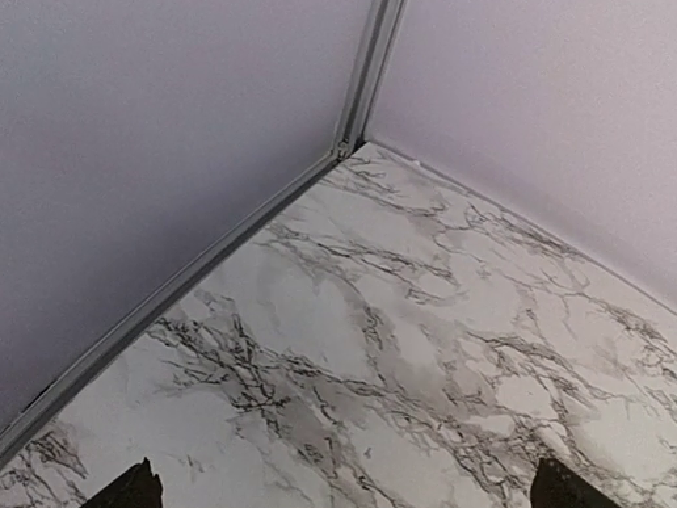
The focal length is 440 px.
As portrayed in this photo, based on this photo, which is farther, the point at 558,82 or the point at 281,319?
the point at 558,82

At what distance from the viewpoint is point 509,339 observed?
1.182 ft

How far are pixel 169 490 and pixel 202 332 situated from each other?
115 millimetres

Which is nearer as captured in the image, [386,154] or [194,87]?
[194,87]

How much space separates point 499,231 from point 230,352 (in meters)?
0.324

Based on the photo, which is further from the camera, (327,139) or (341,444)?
(327,139)

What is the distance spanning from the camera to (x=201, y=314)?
311mm

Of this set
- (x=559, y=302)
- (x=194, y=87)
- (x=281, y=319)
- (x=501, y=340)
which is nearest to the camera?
(x=194, y=87)

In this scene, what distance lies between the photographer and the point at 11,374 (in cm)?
22.6

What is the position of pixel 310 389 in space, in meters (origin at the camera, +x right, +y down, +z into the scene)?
(-0.019, 0.091, 0.288)

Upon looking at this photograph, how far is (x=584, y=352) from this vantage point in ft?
1.206

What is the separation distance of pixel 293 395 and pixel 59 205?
0.623ft

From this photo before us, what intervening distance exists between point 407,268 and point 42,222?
29.5cm

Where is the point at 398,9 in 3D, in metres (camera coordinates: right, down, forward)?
(0.071, -0.291, 0.472)

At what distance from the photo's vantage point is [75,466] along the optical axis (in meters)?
0.209

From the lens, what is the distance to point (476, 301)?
15.17 inches

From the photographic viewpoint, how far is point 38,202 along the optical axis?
8.15 inches

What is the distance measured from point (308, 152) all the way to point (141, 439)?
380 mm

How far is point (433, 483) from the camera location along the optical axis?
0.255 m

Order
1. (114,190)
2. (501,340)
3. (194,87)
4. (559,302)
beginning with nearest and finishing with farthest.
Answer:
(114,190)
(194,87)
(501,340)
(559,302)

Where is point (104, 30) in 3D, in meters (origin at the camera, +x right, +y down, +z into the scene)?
(-0.124, -0.119, 0.193)

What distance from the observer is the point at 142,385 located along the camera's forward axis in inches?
10.21

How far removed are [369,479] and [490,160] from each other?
1.339ft
